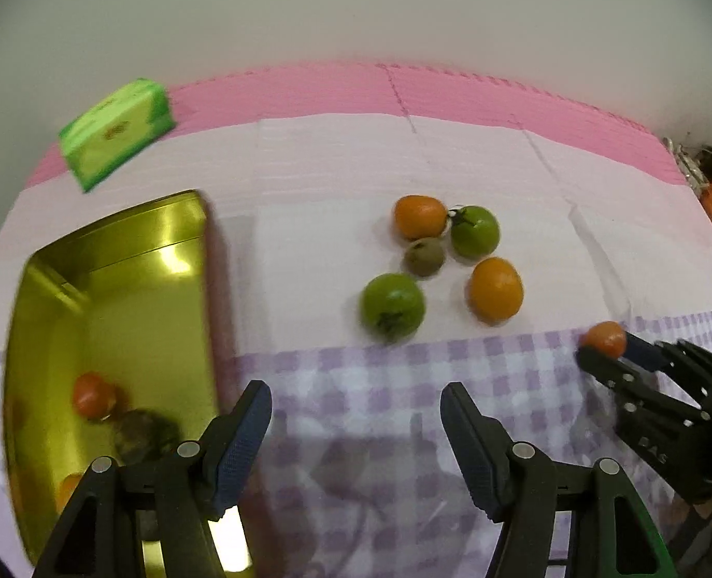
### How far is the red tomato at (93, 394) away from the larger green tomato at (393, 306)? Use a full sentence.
The straight-line distance between the red tomato at (93, 394) and the larger green tomato at (393, 306) is 0.181 m.

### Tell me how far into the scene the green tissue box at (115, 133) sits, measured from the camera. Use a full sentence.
From the look of it, the green tissue box at (115, 133) is 0.228 m from the camera.

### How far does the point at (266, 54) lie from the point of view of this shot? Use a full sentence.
The point at (266, 54) has a depth from the camera of 0.332 m.

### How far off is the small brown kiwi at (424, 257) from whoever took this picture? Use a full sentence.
The small brown kiwi at (424, 257) is at a depth of 0.187 m.

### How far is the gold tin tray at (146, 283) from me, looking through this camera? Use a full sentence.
The depth of the gold tin tray at (146, 283) is 0.190 m.

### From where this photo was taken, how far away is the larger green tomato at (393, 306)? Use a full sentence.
The depth of the larger green tomato at (393, 306) is 0.160 m.

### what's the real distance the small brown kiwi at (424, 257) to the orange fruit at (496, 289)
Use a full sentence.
The distance from the small brown kiwi at (424, 257) to the orange fruit at (496, 289) is 0.047 m.

